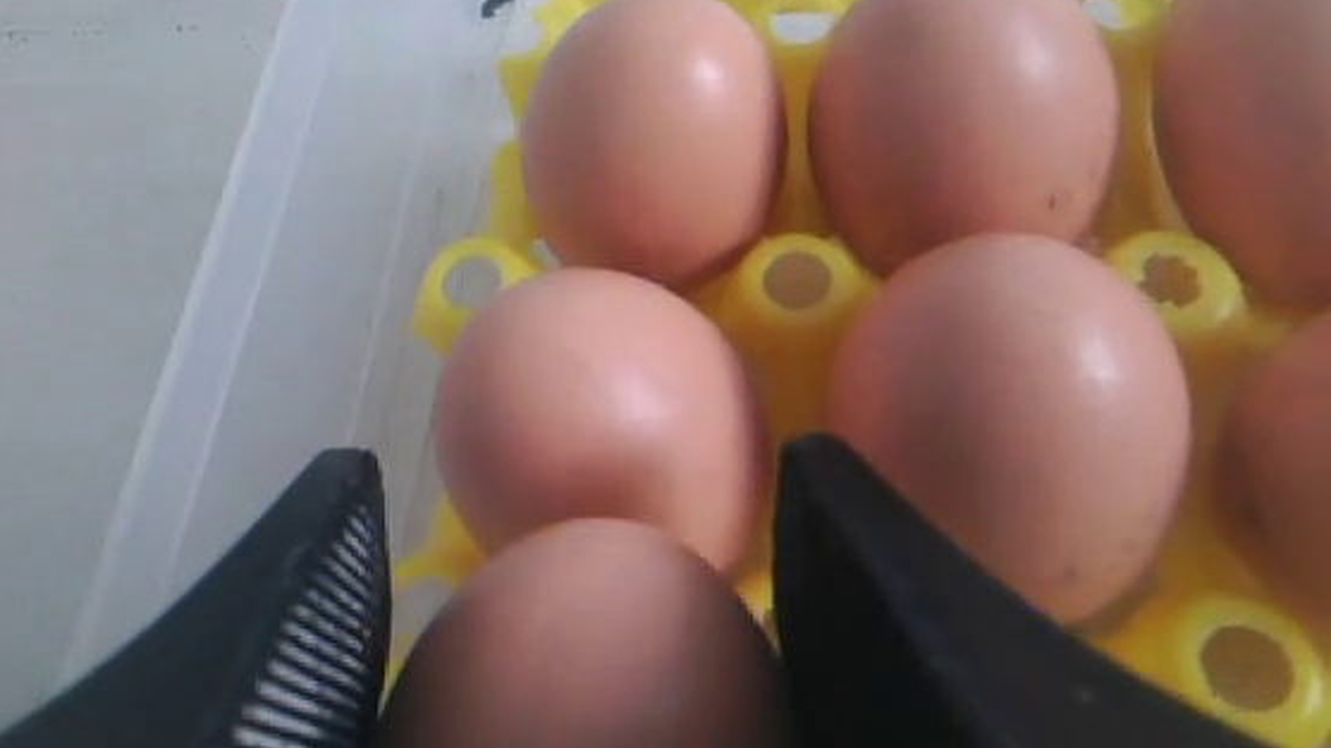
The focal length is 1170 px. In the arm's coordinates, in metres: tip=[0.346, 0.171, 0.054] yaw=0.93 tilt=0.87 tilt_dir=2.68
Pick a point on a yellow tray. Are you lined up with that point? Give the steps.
Yellow tray: pixel (1205, 632)
Spot straight below the gripper: (578, 535)
Gap right in the picture ~ 0.066 m
Gap up in the picture ~ -0.005 m
Picture right, in the arm's axes = (cos(yaw), sin(yaw)) = (cos(0.93), sin(0.93)) = (0.598, 0.802)
Picture up, in the arm's axes = (-sin(yaw), cos(yaw)) = (-0.802, 0.598)
Move = gap right * picture right + gap up * picture up = 0.066 * (0.598, 0.802) + (-0.005) * (-0.802, 0.598) = (0.043, 0.050) m
New position = tip + move = (0.346, 0.171) + (0.043, 0.050) = (0.389, 0.221) m
Length of the move = sqrt(0.043**2 + 0.050**2) = 0.066 m
Lined up (within 0.02 m)? 0.066 >= 0.02, so no
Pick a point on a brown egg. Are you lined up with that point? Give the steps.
Brown egg: pixel (966, 89)
Spot straight below the gripper: (578, 535)
Gap right in the picture ~ 0.049 m
Gap up in the picture ~ 0.059 m
Picture right, in the arm's axes = (cos(yaw), sin(yaw)) = (cos(0.93), sin(0.93)) = (0.598, 0.802)
Picture up, in the arm's axes = (-sin(yaw), cos(yaw)) = (-0.802, 0.598)
Move = gap right * picture right + gap up * picture up = 0.049 * (0.598, 0.802) + 0.059 * (-0.802, 0.598) = (-0.018, 0.075) m
New position = tip + move = (0.346, 0.171) + (-0.018, 0.075) = (0.328, 0.246) m
Length of the move = sqrt((-0.018)**2 + 0.075**2) = 0.077 m
Lined up (within 0.02 m)? 0.077 >= 0.02, so no
